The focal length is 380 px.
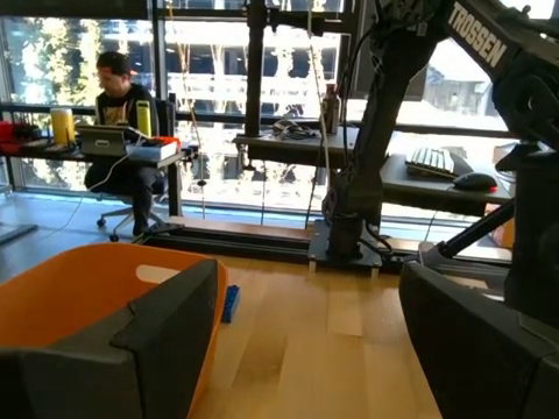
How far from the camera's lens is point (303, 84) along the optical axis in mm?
3051

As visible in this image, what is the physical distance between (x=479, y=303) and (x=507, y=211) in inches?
23.32

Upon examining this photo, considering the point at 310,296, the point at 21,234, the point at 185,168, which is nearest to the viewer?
the point at 310,296

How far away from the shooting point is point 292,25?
3.461 ft

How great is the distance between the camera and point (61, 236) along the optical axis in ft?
8.78

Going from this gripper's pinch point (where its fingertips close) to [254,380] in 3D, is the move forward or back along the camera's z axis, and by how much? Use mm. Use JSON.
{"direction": "forward", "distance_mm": 284}

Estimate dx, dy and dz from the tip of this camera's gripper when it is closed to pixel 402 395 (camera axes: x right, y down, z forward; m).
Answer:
(0.118, 0.172, 0.277)

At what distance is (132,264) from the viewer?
41.9 cm

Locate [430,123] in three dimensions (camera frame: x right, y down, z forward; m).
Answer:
(1.253, -0.713, 3.151)

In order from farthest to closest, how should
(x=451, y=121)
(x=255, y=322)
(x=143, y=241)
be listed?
(x=451, y=121), (x=143, y=241), (x=255, y=322)

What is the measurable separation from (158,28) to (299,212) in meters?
1.93

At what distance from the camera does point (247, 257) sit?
0.67m

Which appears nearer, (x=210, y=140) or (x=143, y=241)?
(x=143, y=241)

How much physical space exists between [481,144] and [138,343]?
139.43 inches

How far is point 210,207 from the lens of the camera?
3.31 meters

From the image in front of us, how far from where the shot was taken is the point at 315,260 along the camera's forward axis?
639mm

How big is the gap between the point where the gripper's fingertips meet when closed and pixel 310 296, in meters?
0.47

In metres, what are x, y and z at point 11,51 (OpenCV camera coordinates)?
(-2.360, -1.387, 3.247)

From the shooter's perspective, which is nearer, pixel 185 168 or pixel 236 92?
pixel 185 168

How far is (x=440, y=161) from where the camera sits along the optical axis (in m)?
1.17

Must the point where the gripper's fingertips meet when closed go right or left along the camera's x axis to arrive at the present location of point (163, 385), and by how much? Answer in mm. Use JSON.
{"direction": "left", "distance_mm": 30}

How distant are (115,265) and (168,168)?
5.986ft

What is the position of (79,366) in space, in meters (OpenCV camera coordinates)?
(-0.025, 0.019, 0.045)

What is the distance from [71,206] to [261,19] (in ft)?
9.59

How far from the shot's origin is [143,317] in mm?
70

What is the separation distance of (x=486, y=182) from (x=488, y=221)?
44.0cm

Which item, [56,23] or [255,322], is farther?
[56,23]
